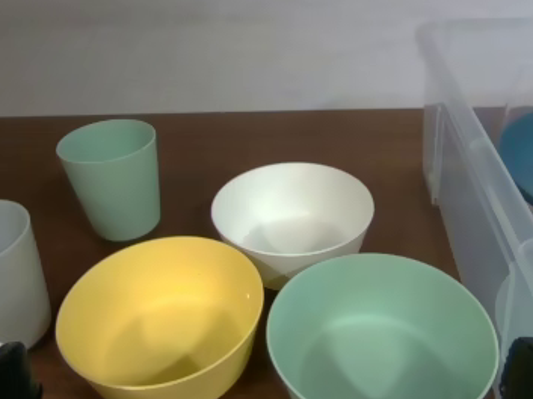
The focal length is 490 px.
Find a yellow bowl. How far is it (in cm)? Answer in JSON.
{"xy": [160, 321], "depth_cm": 31.1}
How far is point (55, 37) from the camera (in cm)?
60.2
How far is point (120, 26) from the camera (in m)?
0.59
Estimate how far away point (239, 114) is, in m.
0.63
